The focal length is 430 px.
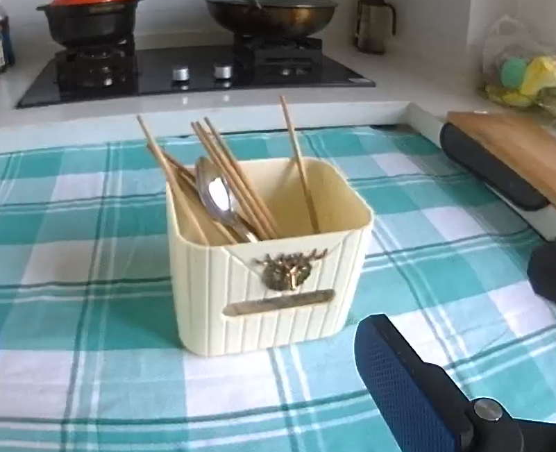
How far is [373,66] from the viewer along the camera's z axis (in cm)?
107.1

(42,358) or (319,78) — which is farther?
(319,78)

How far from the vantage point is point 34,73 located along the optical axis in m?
0.90

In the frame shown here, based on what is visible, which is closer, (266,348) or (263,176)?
(266,348)

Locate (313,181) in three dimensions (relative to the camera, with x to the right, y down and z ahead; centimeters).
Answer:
(3.6, -4.3, 42.5)

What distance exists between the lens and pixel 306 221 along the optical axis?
429mm

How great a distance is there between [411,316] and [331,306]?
4.54 inches

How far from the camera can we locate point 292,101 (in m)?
0.78

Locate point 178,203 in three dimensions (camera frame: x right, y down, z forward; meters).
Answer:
(-0.085, -0.020, 0.362)

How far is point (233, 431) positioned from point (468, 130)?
627 millimetres

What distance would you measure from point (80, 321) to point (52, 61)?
0.90 metres

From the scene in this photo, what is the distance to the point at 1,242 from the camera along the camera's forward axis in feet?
1.50

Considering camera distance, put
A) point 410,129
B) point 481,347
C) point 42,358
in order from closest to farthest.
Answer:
point 42,358 → point 481,347 → point 410,129

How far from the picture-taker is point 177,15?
112.5 cm

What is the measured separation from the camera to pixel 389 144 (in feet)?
2.59

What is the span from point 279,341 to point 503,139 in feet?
1.76

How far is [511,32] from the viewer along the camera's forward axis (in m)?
0.87
